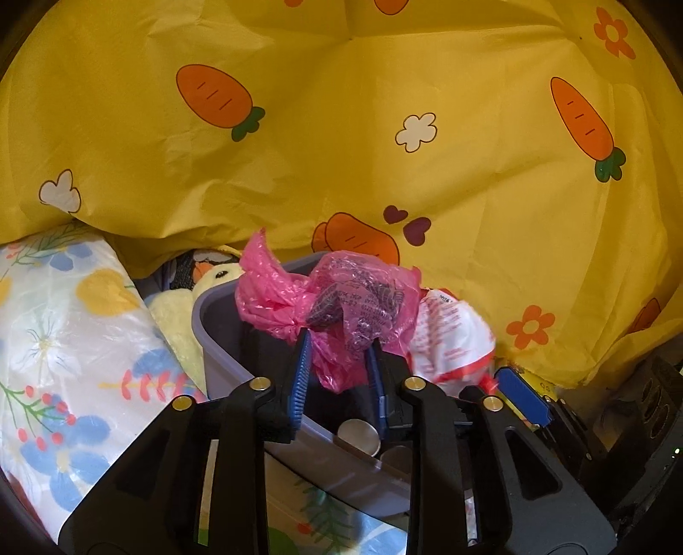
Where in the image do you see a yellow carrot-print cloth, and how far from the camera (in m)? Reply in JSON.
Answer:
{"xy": [342, 128], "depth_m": 0.377}

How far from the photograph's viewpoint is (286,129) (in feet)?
1.28

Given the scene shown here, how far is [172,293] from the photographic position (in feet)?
1.04

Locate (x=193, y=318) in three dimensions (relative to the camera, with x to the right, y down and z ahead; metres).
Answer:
(-0.091, 0.029, 0.145)

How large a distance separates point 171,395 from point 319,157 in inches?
15.70

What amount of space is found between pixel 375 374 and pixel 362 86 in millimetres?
424

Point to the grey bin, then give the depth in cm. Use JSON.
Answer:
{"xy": [214, 307], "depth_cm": 17.5}

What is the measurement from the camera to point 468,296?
379 mm

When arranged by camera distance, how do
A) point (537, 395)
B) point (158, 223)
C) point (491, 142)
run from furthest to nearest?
point (158, 223) > point (491, 142) > point (537, 395)

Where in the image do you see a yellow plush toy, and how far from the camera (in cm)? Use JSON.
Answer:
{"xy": [214, 277], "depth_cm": 31.9}

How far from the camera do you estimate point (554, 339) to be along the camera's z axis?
0.31m

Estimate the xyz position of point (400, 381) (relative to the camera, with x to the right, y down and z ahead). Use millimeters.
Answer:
(22, 38, 84)

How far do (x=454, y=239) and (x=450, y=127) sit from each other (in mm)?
168

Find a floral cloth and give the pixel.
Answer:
(64, 341)

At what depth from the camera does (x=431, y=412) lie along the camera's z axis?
0.215 ft

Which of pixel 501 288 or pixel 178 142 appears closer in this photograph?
pixel 178 142

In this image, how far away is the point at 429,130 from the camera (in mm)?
312

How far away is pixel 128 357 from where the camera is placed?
16.3 cm

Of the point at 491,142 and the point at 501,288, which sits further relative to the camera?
the point at 501,288

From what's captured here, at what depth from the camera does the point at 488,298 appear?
36.1 cm

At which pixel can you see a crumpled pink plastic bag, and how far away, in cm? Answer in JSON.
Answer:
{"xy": [342, 299], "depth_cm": 12.3}

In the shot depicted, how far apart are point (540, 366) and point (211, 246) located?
619 millimetres
